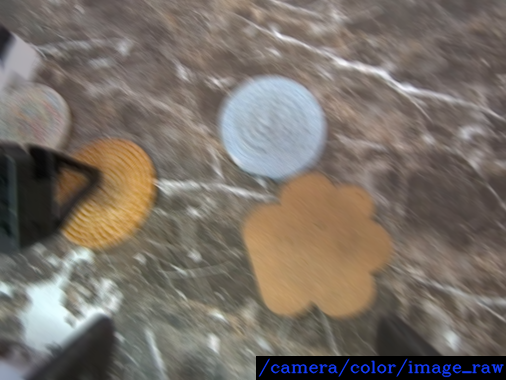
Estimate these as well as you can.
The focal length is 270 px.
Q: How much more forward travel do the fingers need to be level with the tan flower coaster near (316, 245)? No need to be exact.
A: 5 inches more.
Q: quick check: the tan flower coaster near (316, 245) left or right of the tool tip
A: Right.
